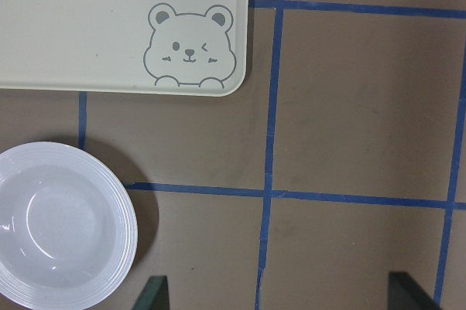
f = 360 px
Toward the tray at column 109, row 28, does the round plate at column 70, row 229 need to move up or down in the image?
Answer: up
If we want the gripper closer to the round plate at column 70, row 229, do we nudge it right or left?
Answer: left
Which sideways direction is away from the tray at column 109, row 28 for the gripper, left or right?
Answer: right
